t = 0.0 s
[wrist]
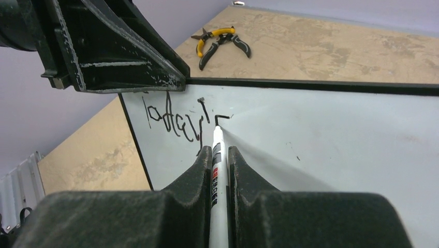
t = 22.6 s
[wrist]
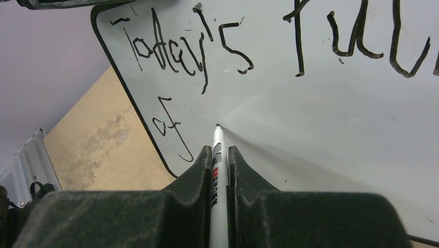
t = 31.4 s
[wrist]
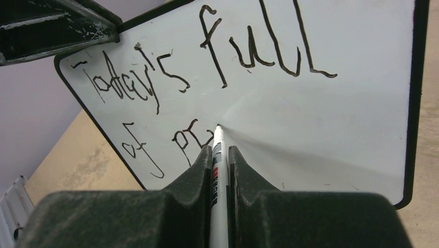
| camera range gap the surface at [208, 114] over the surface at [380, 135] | 4.2cm |
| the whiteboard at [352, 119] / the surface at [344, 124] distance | 0.6cm |
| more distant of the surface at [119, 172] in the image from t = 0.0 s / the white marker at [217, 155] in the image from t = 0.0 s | the surface at [119, 172] in the image from t = 0.0 s |
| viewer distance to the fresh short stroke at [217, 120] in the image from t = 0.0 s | 19.7cm |
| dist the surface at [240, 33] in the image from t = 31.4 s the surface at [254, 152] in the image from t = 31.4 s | 10.5cm |
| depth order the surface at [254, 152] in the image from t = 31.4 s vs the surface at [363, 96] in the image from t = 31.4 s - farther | the surface at [254, 152] in the image from t = 31.4 s |
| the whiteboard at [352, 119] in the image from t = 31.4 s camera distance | 15.9cm |
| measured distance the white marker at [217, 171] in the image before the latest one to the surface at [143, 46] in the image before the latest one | 12.8cm |
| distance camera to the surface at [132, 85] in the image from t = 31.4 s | 21.0cm |
